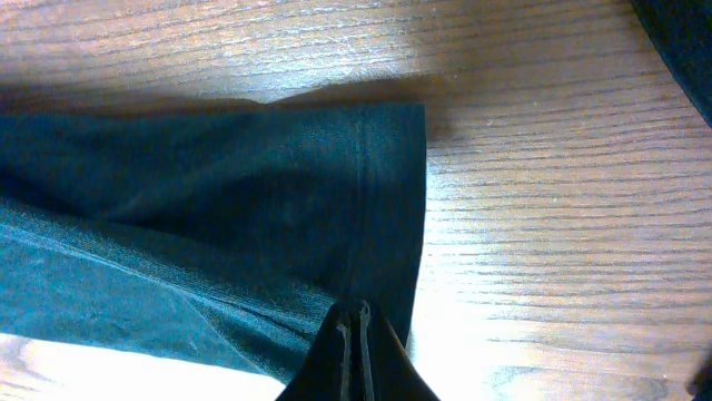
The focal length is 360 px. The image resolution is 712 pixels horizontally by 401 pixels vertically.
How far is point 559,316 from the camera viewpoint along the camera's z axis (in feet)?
0.537

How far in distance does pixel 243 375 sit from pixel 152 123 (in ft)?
0.523

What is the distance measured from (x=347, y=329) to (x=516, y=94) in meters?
0.099

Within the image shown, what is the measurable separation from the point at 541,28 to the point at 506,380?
16.7 cm

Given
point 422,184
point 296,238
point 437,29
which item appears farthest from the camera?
point 296,238

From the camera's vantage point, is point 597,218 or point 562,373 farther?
point 562,373

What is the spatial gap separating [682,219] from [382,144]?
0.382 ft

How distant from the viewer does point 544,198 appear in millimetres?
140

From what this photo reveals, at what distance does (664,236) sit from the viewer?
0.138 meters

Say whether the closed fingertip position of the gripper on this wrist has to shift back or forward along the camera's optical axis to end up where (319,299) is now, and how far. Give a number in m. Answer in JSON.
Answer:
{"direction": "forward", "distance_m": 0.071}

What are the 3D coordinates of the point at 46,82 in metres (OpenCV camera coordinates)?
(-0.133, -0.050, 0.155)

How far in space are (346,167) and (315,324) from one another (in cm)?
7.8

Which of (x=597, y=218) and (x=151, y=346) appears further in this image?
(x=151, y=346)

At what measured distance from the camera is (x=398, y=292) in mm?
164

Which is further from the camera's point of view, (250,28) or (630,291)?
(630,291)

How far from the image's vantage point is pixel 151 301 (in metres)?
0.202

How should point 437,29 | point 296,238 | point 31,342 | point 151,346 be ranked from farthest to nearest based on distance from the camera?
1. point 31,342
2. point 151,346
3. point 296,238
4. point 437,29

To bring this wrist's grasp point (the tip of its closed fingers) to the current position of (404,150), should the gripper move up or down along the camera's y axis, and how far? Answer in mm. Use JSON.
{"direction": "up", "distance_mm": 53}

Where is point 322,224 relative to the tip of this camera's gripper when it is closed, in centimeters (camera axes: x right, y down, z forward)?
(-1.3, -2.4, 6.3)

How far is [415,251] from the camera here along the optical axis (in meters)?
0.156

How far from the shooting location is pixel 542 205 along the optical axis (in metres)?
0.141

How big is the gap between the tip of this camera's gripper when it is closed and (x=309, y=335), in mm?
94

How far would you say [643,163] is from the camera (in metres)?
0.128

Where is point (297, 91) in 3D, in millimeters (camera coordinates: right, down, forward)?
(-21, -41, 138)

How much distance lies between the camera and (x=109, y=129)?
0.159 m

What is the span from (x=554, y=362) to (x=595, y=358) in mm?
18

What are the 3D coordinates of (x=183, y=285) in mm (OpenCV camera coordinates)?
(-82, 42, 174)
